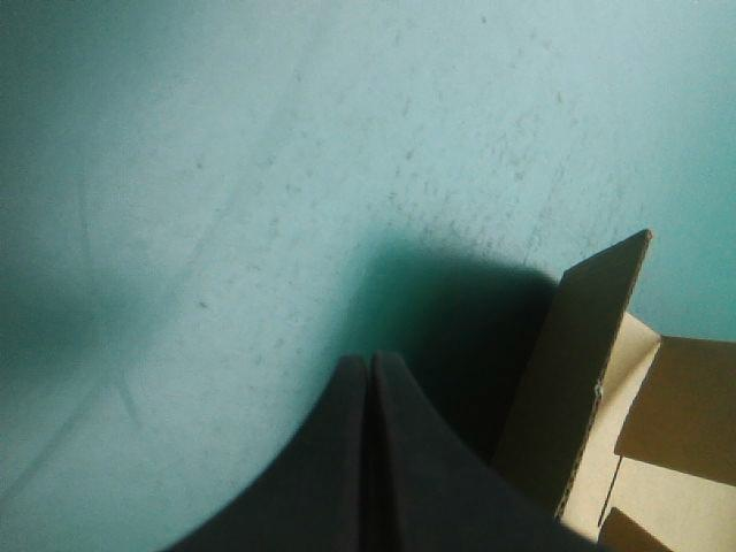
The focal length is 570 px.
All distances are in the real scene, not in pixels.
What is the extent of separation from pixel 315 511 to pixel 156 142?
0.544 feet

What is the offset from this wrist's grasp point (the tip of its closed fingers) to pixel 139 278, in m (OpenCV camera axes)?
(-0.079, -0.021, 0.079)

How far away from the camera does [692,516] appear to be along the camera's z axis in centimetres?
37.7

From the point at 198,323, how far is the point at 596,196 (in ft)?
0.813

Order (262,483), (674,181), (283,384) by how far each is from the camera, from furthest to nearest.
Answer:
1. (674,181)
2. (283,384)
3. (262,483)

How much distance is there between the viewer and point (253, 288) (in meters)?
0.222

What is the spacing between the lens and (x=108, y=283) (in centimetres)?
19.4

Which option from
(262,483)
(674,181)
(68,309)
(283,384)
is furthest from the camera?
(674,181)

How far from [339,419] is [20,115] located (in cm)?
15.3

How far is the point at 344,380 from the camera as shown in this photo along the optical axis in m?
0.103

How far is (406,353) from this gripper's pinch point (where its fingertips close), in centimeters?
14.6

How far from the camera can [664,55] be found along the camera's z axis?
0.382 m

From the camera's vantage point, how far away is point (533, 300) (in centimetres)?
31.2

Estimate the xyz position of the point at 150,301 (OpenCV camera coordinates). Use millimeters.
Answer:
(-75, 19, 201)

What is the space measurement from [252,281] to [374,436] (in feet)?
0.424

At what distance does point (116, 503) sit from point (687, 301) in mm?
374

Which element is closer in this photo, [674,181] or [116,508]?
[116,508]

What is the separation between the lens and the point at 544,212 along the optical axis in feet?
1.039

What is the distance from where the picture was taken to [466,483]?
2.82 inches

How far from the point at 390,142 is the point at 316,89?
1.66 inches

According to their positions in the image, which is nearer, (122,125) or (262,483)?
(262,483)

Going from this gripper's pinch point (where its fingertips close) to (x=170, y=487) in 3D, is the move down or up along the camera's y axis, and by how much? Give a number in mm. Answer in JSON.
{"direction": "down", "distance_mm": 55}

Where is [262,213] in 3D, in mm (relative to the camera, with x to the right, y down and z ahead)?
(-40, -14, 224)

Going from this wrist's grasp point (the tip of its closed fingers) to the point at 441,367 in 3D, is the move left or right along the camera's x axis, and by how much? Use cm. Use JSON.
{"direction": "right", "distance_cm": 3.6}

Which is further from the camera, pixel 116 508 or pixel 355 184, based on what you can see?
pixel 355 184

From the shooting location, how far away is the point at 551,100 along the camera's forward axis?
0.319 m

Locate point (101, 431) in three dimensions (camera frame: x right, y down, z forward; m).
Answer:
(-0.088, 0.062, 0.193)
